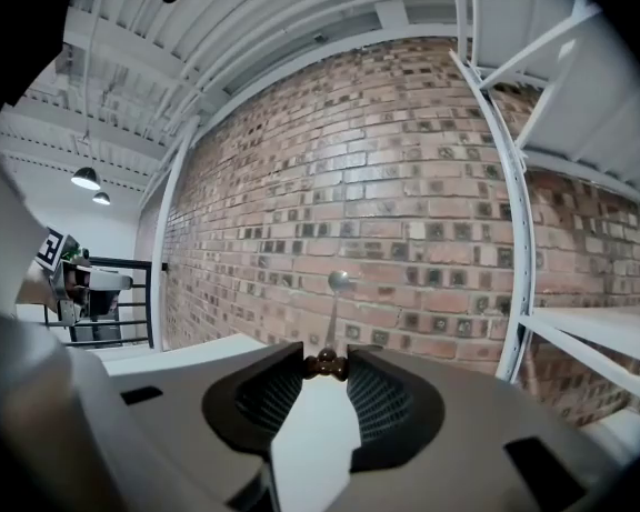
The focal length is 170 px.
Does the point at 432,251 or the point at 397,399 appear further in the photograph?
the point at 432,251

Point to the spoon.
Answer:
[335,308]

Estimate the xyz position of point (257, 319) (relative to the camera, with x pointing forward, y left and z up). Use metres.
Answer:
(0.652, 0.264, -0.265)

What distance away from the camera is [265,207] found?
2.330 ft

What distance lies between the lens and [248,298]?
2.269 feet

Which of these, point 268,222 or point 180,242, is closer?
point 268,222

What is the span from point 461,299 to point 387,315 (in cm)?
20.5

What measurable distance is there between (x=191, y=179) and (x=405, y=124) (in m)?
1.797

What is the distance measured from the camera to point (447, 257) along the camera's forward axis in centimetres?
37.4

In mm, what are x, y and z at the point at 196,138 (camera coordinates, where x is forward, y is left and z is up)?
(1535, 1516, 1447)

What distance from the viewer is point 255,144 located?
2.749ft

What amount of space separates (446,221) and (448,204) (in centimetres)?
4.9

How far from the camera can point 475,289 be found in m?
0.330

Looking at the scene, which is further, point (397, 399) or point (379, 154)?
point (379, 154)

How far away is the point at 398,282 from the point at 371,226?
0.181 m

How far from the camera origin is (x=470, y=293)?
0.334 m

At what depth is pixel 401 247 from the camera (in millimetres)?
433

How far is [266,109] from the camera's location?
86.5 centimetres
